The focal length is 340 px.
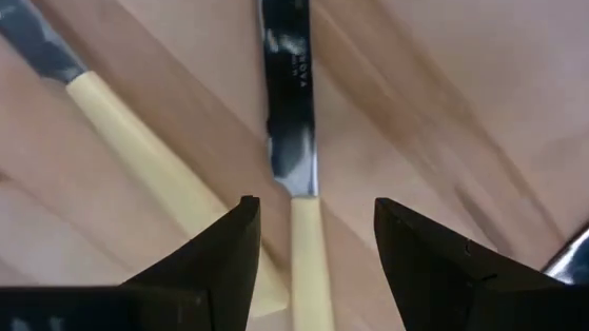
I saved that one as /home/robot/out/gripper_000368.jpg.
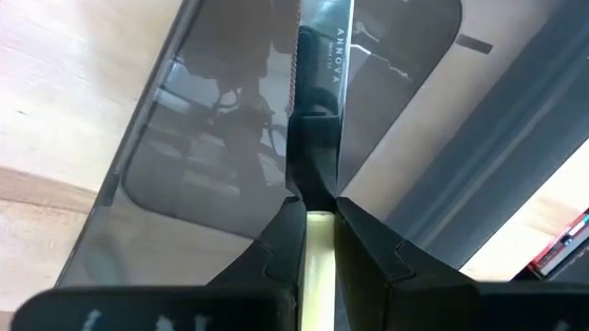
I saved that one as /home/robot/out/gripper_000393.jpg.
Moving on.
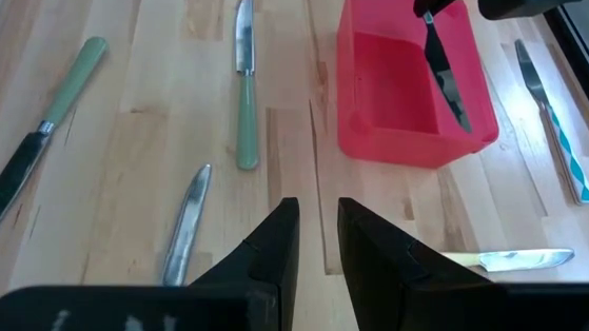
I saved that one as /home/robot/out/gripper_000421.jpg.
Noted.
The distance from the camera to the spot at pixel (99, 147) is 28cm.
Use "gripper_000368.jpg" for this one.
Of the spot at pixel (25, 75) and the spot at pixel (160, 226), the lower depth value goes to the spot at pixel (25, 75).
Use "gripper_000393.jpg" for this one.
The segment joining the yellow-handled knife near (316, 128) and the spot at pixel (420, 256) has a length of 5cm.
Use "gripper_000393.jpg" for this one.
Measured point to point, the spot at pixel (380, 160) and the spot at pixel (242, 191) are 9cm apart.
